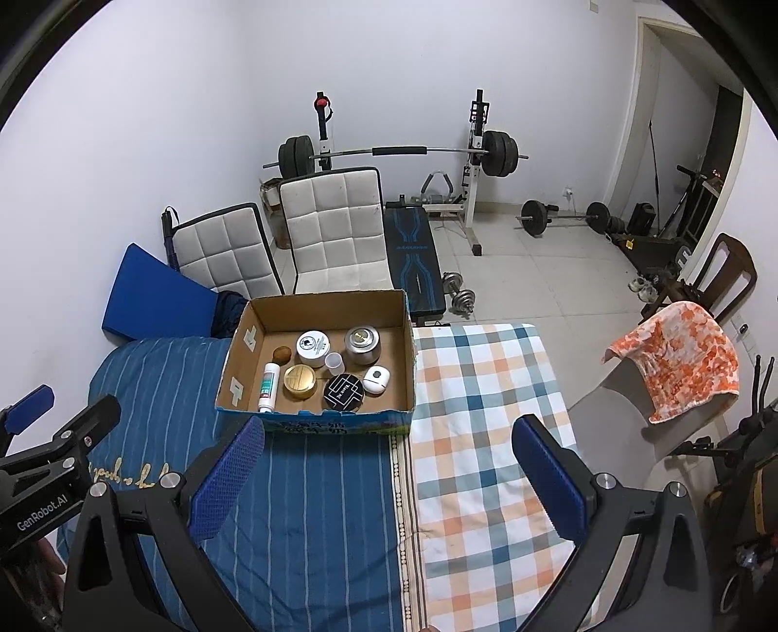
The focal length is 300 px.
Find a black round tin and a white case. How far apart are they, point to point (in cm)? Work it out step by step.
Black round tin: pixel (344, 390), depth ~ 51.6 cm
White case: pixel (377, 379), depth ~ 53.2 cm
Gap in the image plane ~ 6.0 cm
Depth gap = 53.2 - 51.6 = 1.6 cm
Distance = sqrt(gap in the image plane**2 + depth gap**2) = sqrt(6.0**2 + 1.6**2) = 6.2 cm
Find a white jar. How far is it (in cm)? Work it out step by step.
Position in the image: (312, 345)
Opposite edges: (305, 364), (319, 331)
Size in the image = sqrt((319 - 305)**2 + (364 - 331)**2) = 36 px
Real size ~ 7.0 cm
Distance = focal length * real size / size in the image = 300 * 7.0 / 36 = 58.3 cm
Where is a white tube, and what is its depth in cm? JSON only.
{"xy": [268, 387], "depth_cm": 51.8}
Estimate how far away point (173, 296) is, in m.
0.799
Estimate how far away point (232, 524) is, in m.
0.384
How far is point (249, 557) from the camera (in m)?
0.348
